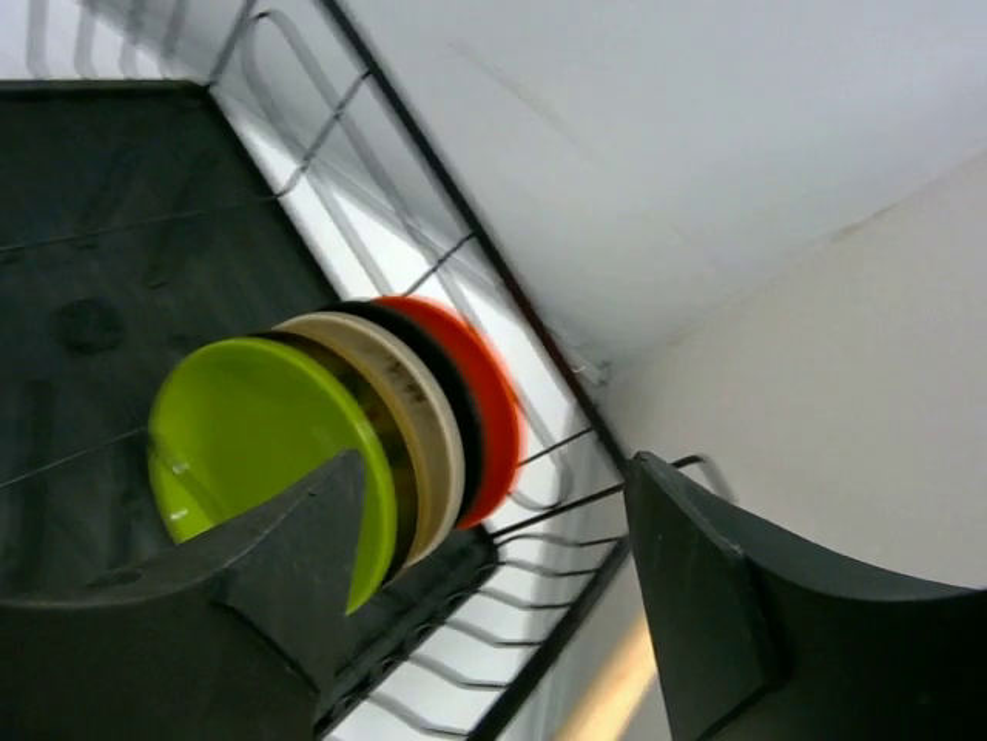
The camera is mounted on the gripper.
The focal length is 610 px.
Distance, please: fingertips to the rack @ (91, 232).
35.3 centimetres.

